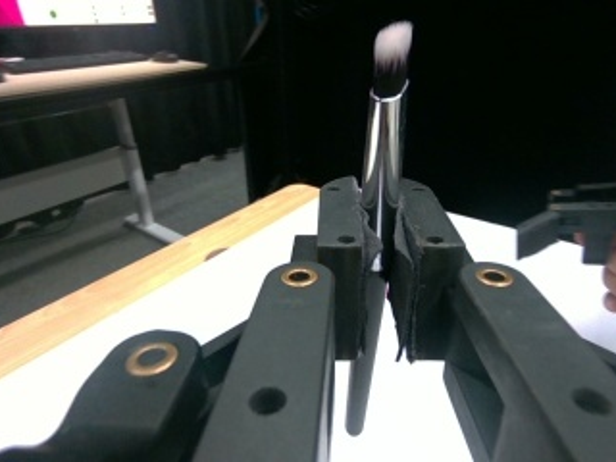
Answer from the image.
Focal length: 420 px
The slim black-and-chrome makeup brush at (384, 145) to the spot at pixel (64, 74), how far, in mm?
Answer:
1425 millimeters
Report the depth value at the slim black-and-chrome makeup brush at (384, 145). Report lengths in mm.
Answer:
97 millimeters
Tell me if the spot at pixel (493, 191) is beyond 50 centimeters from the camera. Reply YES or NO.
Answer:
YES
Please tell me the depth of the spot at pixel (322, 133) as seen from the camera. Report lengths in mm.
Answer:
1424 millimeters
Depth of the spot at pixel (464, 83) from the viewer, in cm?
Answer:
96.3 centimeters
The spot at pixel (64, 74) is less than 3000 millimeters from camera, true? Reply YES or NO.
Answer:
YES
